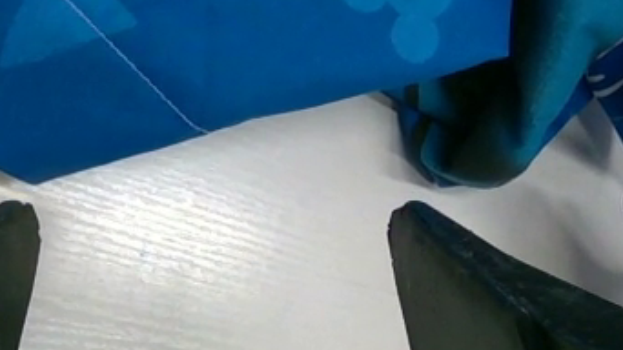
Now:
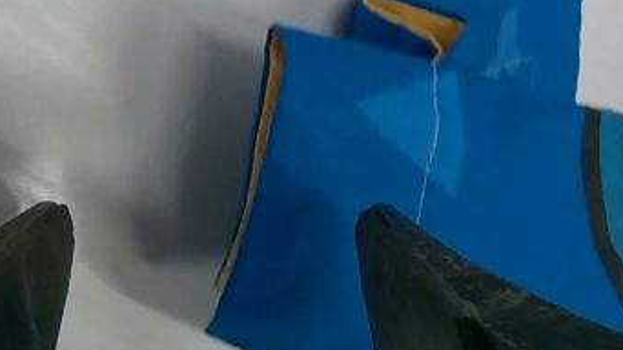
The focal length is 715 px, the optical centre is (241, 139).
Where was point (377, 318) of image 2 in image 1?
on the gripper
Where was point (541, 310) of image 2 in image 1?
on the gripper
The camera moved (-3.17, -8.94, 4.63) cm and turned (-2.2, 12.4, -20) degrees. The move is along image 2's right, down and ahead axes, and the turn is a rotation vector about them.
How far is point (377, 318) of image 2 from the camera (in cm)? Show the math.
In image 1: it moves with the camera, so can't triangulate
Depth ~ 13.4 cm
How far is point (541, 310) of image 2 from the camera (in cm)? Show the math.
In image 1: it moves with the camera, so can't triangulate
Depth ~ 8.9 cm
